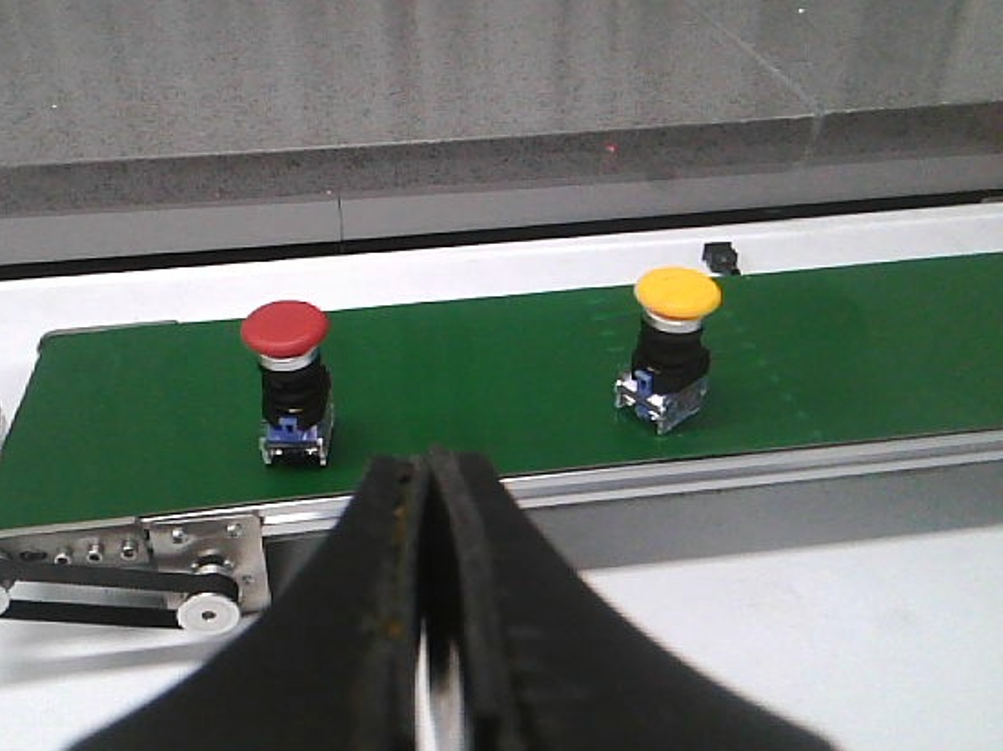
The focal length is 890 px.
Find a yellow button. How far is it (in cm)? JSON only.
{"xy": [672, 293], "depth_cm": 41.4}
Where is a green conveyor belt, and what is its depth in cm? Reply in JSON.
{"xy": [139, 417], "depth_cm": 45.6}
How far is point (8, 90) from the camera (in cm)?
76.6
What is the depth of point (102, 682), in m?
0.411
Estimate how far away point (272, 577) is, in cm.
44.3
